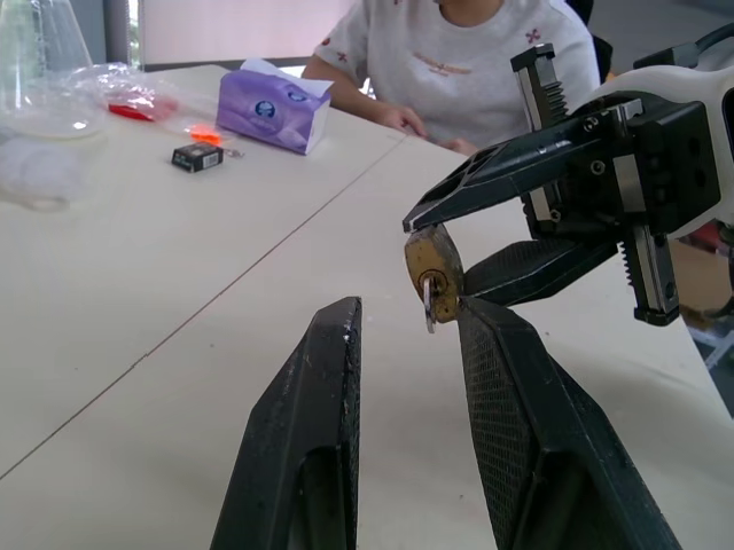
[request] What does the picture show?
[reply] Two black robot grippers work over a pale table, one holding a brass padlock with a key in it, while a person sits across from them.
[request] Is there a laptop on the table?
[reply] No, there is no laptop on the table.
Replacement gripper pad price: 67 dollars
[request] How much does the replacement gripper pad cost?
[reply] 67 dollars
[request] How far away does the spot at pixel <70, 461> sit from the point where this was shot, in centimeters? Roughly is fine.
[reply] around 19 cm
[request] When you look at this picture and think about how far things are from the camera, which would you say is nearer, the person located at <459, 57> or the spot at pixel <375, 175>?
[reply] the spot at pixel <375, 175>
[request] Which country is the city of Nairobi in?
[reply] Kenya
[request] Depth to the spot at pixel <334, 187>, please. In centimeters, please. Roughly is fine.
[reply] around 49 cm
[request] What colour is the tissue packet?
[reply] Purple and white.
